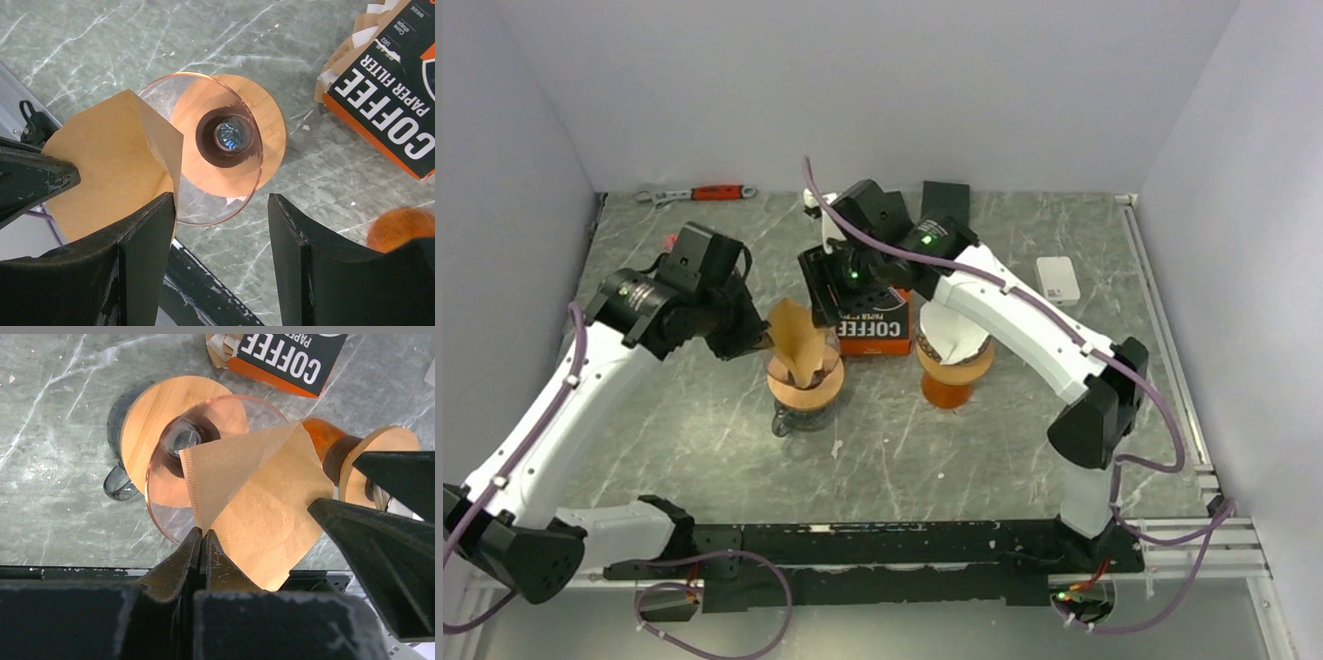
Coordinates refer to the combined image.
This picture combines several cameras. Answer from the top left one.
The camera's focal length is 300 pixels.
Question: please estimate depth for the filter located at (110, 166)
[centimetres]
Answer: Roughly 16.8 centimetres from the viewpoint.

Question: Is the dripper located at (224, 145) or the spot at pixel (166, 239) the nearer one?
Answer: Should be the spot at pixel (166, 239).

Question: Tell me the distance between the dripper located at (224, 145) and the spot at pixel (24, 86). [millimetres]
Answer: Looks like 410 millimetres.

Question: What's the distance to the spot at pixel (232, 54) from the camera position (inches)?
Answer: Approximately 14.8 inches.

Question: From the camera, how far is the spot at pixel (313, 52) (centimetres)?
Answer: Close to 34.2 centimetres.

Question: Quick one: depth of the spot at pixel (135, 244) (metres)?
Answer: Around 0.090 metres.

